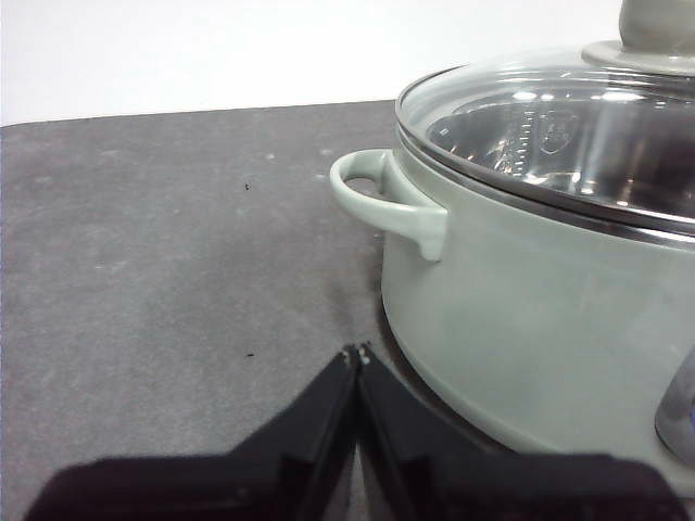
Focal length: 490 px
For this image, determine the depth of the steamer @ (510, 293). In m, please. Relative to the camera, the steamer @ (510, 293) sits at a depth of 0.188 m.
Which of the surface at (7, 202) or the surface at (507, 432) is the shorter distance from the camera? In this photo, of the surface at (7, 202) and the surface at (507, 432), the one closer to the camera is the surface at (507, 432).
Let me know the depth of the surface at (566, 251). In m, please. From the look of it, the surface at (566, 251) is 0.168 m from the camera.
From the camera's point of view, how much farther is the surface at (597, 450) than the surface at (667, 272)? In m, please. Relative to the camera, the surface at (597, 450) is deeper than the surface at (667, 272) by 0.044 m.
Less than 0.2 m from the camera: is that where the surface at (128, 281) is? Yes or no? No
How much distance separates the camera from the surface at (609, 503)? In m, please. From where the picture was taken, the surface at (609, 503) is about 0.052 m away.
